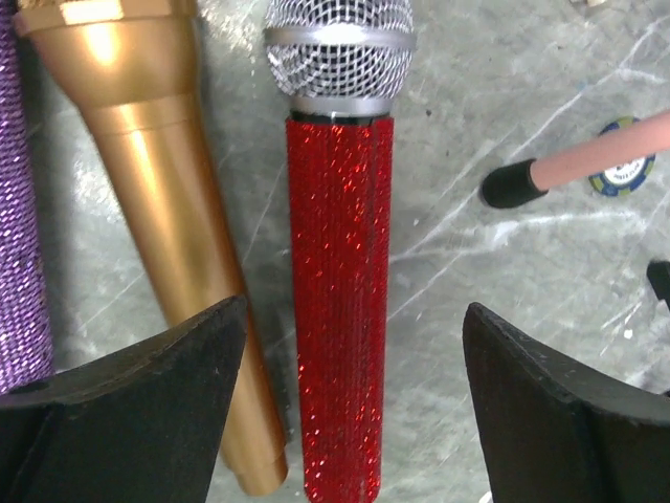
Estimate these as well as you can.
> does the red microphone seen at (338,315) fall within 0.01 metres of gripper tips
no
